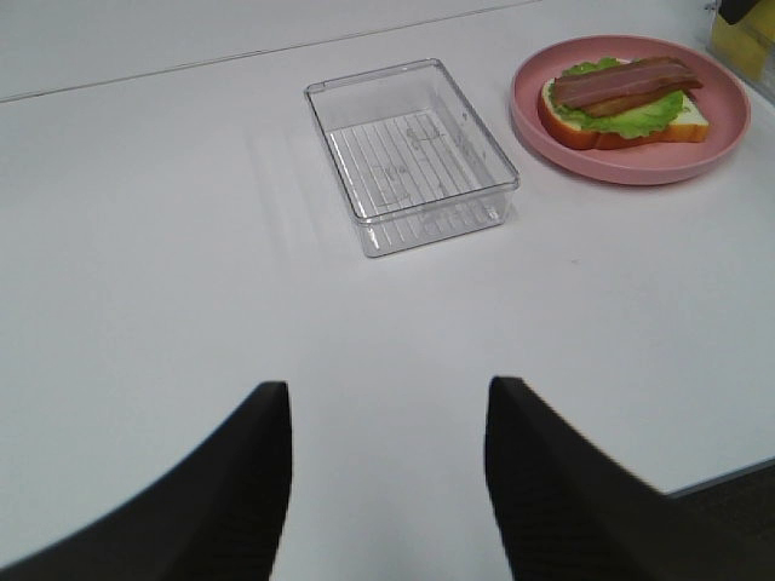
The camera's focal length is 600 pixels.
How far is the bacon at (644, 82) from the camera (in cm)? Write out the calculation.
Real span ≈ 13.2 cm
Edge pixels: (555, 102), (693, 72)
Apparent span = √((693 − 555)² + (102 − 72)²) = 141 px
Depth = focal length × real span / apparent span = 600 × 13.2 / 141 = 56.2 cm
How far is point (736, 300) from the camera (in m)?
0.43
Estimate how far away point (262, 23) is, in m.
0.73
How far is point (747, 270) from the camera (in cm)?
45.2
